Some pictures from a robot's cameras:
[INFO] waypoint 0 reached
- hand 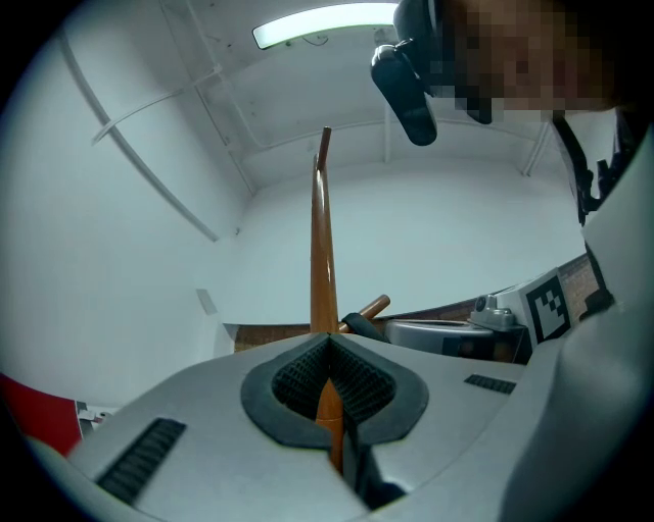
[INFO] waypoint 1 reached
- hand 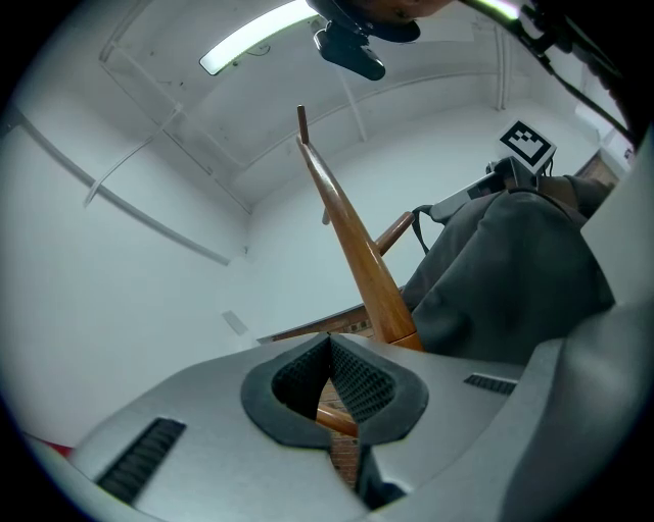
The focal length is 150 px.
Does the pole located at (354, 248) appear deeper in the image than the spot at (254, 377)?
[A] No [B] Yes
[B]
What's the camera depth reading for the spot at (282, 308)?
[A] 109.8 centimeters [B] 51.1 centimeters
[A]
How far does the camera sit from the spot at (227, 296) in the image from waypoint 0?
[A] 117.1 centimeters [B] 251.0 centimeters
[A]
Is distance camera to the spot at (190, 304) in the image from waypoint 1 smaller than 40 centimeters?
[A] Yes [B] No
[B]
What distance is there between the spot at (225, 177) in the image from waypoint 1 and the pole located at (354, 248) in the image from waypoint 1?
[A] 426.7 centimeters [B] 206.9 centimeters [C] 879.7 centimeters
[B]
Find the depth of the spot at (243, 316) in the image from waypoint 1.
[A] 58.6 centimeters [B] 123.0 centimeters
[B]
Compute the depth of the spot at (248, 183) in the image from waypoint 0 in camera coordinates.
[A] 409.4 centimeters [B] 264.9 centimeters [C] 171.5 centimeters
[C]
